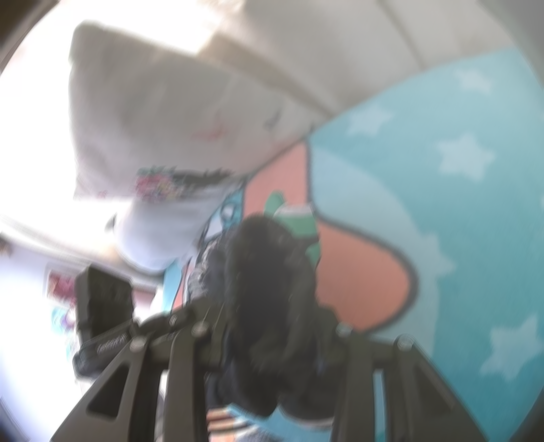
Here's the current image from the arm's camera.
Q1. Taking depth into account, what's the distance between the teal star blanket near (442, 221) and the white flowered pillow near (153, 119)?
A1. 28.1 centimeters

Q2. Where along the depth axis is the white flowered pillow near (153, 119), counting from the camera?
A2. 16.6 centimeters

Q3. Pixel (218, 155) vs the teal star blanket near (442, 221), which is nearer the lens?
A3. the teal star blanket near (442, 221)

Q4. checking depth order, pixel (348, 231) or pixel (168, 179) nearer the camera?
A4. pixel (348, 231)

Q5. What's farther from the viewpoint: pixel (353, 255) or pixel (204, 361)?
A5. pixel (353, 255)

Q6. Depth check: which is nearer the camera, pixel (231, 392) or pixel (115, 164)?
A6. pixel (231, 392)

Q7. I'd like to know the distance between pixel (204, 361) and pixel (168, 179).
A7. 26.1 centimeters

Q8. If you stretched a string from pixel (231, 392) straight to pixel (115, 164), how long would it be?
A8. 27.3 centimeters

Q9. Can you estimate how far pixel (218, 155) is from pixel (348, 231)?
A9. 17.9 centimeters

